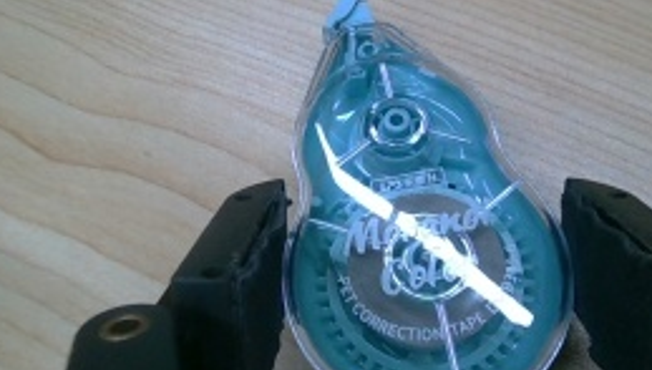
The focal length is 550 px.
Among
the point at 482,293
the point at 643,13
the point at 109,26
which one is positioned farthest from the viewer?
the point at 109,26

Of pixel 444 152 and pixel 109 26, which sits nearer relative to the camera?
pixel 444 152

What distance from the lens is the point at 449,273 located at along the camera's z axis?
0.076 meters

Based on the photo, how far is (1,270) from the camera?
0.131 m

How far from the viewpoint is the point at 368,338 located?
78mm

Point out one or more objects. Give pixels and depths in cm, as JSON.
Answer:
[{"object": "correction tape dispenser", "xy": [424, 255], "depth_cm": 7.7}]

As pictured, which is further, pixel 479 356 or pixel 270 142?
pixel 270 142

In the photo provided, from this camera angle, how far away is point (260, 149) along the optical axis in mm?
132

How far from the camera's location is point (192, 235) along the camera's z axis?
0.417 ft

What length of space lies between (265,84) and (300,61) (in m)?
0.011

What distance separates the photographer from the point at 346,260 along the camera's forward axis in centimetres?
7.9

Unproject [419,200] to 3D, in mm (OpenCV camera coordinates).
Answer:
(14, 2, 80)

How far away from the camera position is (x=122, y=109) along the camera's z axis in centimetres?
14.2

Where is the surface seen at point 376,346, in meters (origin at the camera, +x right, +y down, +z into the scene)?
(0.007, 0.023, 0.078)

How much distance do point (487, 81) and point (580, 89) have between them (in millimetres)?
22

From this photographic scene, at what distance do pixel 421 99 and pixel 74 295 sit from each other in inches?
3.49

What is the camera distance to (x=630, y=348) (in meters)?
0.071

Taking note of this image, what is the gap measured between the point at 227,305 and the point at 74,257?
7.5 centimetres
